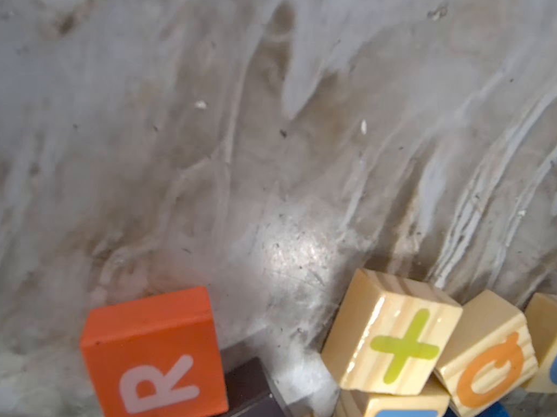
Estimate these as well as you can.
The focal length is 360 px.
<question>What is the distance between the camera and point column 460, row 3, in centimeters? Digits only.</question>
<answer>9.4</answer>
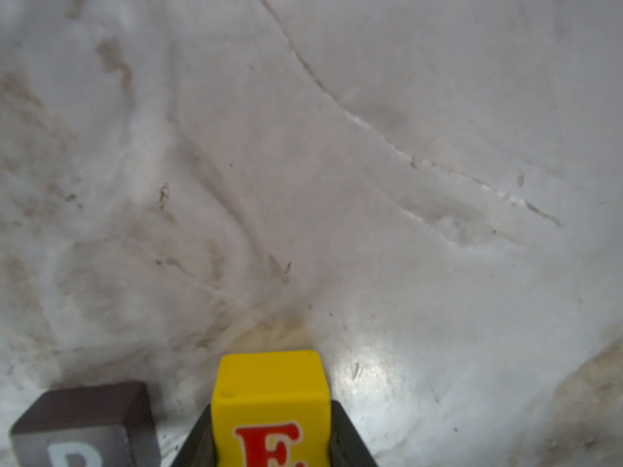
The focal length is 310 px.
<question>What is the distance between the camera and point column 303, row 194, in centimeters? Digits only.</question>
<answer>8.2</answer>
